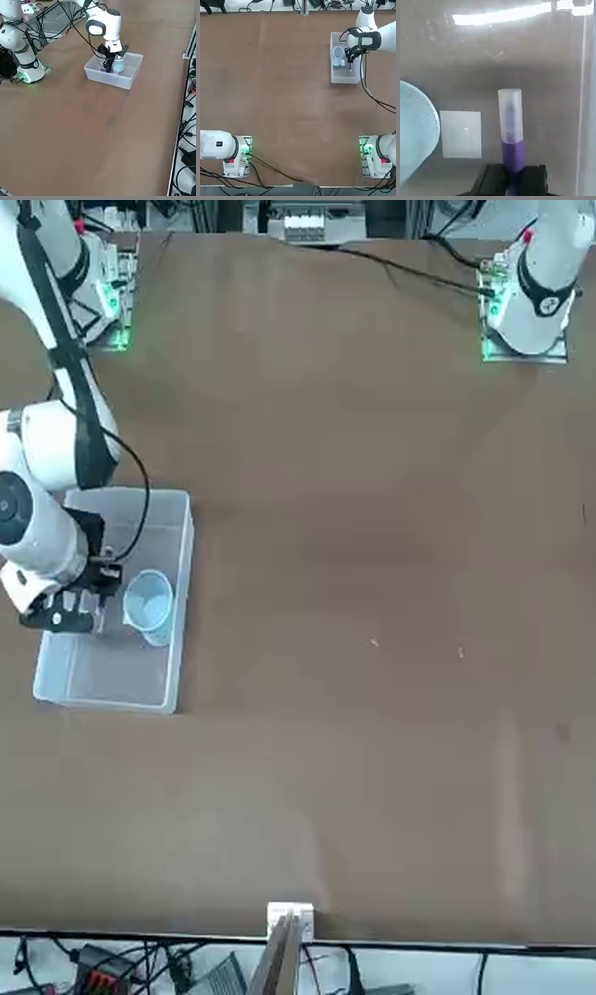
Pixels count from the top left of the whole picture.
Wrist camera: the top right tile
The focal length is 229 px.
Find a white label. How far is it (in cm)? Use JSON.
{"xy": [460, 133], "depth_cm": 20.4}
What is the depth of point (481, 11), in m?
0.18
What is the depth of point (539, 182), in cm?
12.2
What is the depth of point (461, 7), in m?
0.18
